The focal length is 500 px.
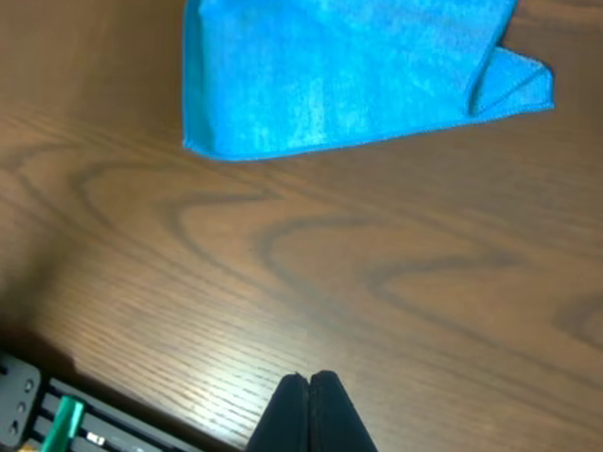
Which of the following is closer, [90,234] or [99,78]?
[90,234]

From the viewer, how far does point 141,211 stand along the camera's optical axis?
0.455 meters

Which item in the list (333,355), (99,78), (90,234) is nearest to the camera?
(333,355)

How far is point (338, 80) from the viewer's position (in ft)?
1.371

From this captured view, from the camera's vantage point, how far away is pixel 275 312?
1.306 ft

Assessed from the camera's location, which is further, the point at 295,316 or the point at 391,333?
the point at 295,316

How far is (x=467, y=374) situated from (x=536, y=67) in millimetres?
231

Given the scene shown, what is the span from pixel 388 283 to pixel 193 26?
30.1 cm

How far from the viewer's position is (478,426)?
13.30 inches

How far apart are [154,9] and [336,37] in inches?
7.83

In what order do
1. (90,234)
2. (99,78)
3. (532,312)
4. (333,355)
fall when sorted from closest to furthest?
(532,312) → (333,355) → (90,234) → (99,78)

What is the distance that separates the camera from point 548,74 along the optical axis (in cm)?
36.5

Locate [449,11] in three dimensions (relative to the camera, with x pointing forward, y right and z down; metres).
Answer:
(0.401, 0.120, -0.174)

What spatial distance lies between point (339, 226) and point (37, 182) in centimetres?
31.9

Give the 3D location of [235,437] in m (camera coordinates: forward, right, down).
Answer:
(0.388, -0.052, 0.166)

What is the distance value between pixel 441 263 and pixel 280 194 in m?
0.142

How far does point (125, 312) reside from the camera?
1.443 feet

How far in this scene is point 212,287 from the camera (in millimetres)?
419

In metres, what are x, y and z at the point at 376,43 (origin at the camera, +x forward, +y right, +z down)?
(0.407, 0.062, -0.150)

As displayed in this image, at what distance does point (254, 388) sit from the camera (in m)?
0.391

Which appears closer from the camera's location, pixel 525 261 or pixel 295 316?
pixel 525 261

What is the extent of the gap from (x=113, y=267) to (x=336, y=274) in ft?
0.687

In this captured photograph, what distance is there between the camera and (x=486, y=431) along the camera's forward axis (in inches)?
13.21
